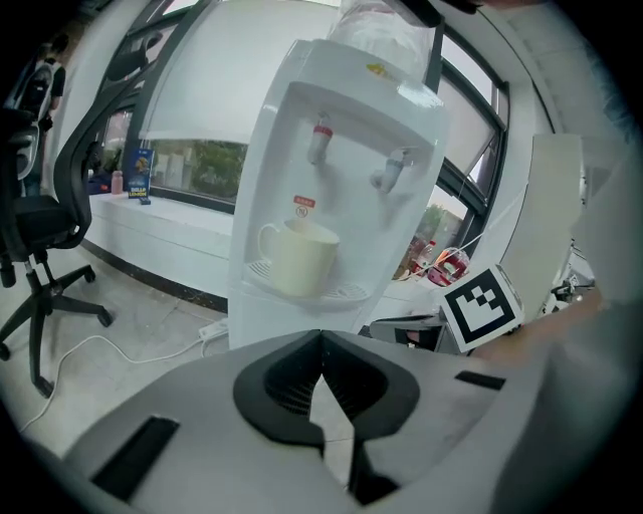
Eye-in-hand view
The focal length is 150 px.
Find the cream cup. Give the pixel, then the depth in cm.
(x=297, y=260), 18.5 cm
Check whether the distance from the camera to the point at (x=270, y=125) is below 7 cm.
No.
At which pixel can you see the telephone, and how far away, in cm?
I can't find the telephone in this picture.
Let me know whether the point at (x=456, y=188) is farther from the camera than 40 cm.
Yes.
